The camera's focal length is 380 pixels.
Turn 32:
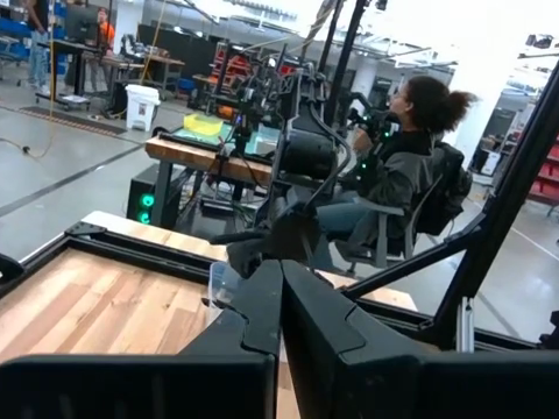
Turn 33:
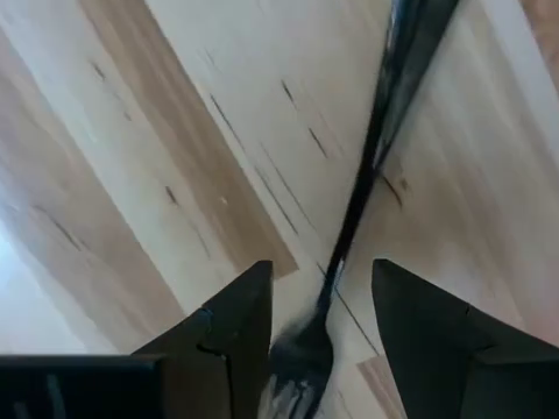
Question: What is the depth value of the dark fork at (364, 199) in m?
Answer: 0.12

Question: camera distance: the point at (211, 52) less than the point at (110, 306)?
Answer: Yes.

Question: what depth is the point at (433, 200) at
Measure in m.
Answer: 0.11

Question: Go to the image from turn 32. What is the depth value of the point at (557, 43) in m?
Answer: 4.70

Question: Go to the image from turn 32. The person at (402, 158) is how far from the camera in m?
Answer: 1.85

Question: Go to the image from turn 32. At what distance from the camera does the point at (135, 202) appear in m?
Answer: 2.19

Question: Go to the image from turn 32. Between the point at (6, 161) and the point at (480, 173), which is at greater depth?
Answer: point at (480, 173)

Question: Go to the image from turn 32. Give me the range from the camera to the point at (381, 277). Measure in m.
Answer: 0.70

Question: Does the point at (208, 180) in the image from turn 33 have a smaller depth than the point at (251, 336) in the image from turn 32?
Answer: No.

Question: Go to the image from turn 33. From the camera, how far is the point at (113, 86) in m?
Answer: 0.12

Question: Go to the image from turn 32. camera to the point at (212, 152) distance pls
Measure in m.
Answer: 1.81

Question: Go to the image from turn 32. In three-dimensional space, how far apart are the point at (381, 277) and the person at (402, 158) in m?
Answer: 1.27

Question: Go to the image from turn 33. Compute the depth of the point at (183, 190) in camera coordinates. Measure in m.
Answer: 0.13

